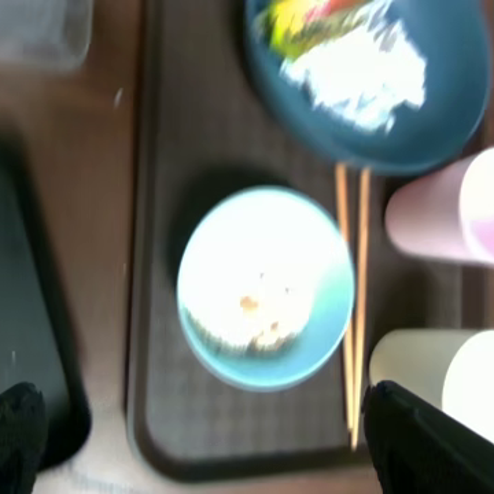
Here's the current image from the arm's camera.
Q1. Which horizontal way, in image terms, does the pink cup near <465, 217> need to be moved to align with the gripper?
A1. Left.

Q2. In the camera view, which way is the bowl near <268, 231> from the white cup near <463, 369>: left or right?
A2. Left.

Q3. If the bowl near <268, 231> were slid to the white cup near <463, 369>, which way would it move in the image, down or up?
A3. Down.

